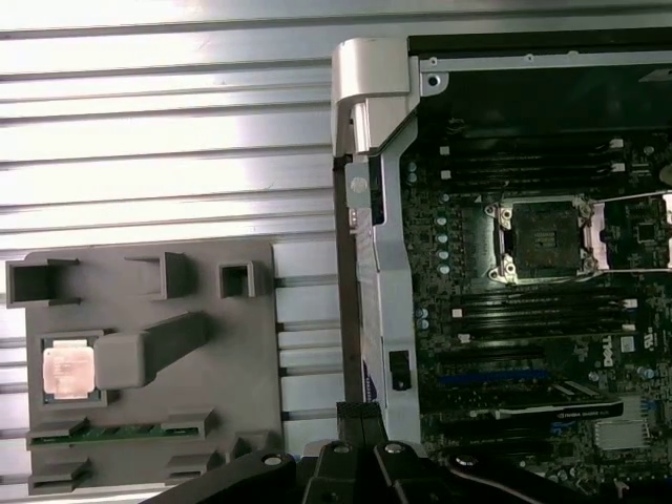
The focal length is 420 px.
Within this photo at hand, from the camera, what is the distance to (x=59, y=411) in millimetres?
360

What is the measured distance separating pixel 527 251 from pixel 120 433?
14.84 inches

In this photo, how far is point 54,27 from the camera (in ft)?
1.240

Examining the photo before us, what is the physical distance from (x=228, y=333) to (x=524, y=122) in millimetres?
302

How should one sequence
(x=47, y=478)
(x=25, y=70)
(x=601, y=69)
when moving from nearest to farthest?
(x=601, y=69)
(x=47, y=478)
(x=25, y=70)

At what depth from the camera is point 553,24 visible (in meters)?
0.386

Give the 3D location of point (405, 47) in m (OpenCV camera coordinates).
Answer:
(0.036, -0.105, 0.208)

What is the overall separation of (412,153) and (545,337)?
0.195 m

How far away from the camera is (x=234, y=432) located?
1.195 feet

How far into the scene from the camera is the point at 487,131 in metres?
0.349

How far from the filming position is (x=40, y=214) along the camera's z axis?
1.226 ft

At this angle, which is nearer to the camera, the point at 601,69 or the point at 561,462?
the point at 601,69

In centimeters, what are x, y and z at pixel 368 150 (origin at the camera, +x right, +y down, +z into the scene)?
(1.8, -5.5, 21.7)

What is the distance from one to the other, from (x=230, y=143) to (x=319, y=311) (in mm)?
172

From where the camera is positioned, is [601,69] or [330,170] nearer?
[601,69]

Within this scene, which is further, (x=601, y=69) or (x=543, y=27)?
(x=543, y=27)

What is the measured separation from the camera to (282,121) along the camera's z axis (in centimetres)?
37.9

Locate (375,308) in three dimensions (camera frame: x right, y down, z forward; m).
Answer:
(0.023, 0.028, 0.228)

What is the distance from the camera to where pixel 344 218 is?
357 mm

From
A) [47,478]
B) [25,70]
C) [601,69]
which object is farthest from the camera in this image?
[25,70]

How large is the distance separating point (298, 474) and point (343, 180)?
28.0cm

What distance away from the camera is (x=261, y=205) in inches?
14.83

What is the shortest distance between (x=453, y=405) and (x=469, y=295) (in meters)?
0.098
